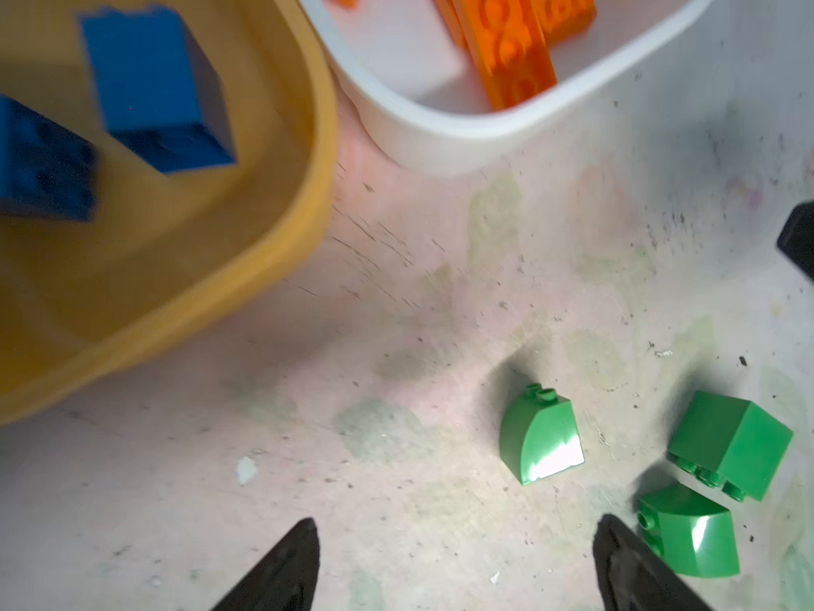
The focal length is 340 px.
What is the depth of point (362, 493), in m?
0.170
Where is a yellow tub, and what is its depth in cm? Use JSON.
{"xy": [93, 294], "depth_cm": 14.4}
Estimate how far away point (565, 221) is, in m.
0.186
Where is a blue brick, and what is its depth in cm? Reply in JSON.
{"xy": [157, 83], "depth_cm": 11.8}
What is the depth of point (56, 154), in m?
0.130
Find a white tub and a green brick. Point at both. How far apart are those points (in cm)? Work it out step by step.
White tub: at (408, 79), depth ≈ 16.4 cm
Green brick: at (730, 442), depth ≈ 17.1 cm
Offset in the image plane ≈ 23.0 cm
Depth offset = 17.1 - 16.4 = 0.7 cm
Total distance = sqrt(offset in the image plane^2 + depth offset^2) = sqrt(23.0^2 + 0.7^2) = 23.0 cm
